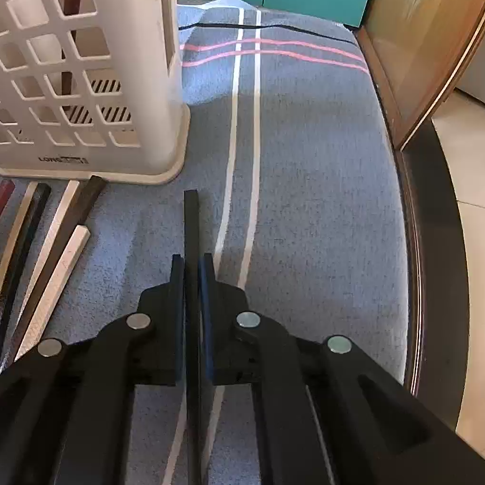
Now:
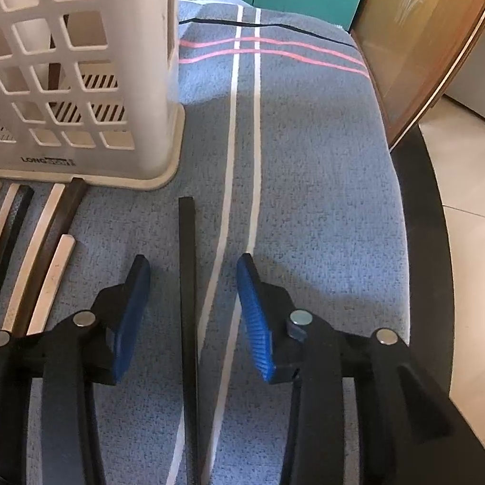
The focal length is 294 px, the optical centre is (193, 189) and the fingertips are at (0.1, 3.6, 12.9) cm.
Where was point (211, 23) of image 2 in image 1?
[214, 27]
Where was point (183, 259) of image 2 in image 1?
[187, 248]
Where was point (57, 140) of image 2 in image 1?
[71, 140]
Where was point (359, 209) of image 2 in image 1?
[355, 197]
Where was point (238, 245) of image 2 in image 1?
[238, 231]
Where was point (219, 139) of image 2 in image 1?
[221, 136]
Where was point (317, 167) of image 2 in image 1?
[314, 158]
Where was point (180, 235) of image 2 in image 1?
[185, 226]
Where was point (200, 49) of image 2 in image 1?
[204, 52]
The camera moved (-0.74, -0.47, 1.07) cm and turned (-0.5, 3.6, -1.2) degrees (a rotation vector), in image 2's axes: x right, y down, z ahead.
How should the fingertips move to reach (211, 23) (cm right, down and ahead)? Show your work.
Match in image 1: (214, 27)
Lens distortion: large, but it mostly cancels out here
With the camera's turn undone = (214, 27) rotated by (0.5, -3.6, 1.2) degrees = (199, 24)
Disparity in x = 199 - 211 = -12 px
Pixels from centre = 199 - 193 = 6 px
Depth = (focal length * move right - pixels from centre * move ahead) / disparity = (294 * (-0.74) - 6 * 1.07) / (-12) = (-217.56 - 6.42) / (-12) = -223.98 / (-12) = 18.7 cm
Right of the camera ≈ 1.3 cm
Down from the camera ≈ -11.9 cm
Offset = (right, down, depth) - fingertips = (1.3, -11.9, 18.7) - (0.1, 3.6, 12.9) = (1.2, -15.5, 5.8) cm
Is that point where the fingertips would close? no
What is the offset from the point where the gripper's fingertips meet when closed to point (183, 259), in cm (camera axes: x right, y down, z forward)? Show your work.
Match in image 1: (187, 248)
Lens distortion: small
With the camera's turn undone = (187, 248) rotated by (0.5, -3.6, 1.2) degrees = (167, 245)
Disparity in x = 167 - 183 = -16 px
Pixels from centre = 167 - 193 = -26 px
Depth = (focal length * move right - pixels from centre * move ahead) / disparity = (294 * (-0.74) - (-26) * 1.07) / (-16) = (-217.56 - (-27.82)) / (-16) = -189.74 / (-16) = 11.9 cm
Right of the camera = (x - centre x) * depth / focal length = (183 - 193) * 11.9 / 294 = -0.4 cm
Down from the camera = (y - centre y) * depth / focal length = (259 - 189) * 11.9 / 294 = 2.8 cm
Offset = (right, down, depth) - fingertips = (-0.4, 2.8, 11.9) - (0.1, 3.6, 12.9) = (-0.5, -0.8, -1.0) cm
Is that point where the fingertips would close? yes
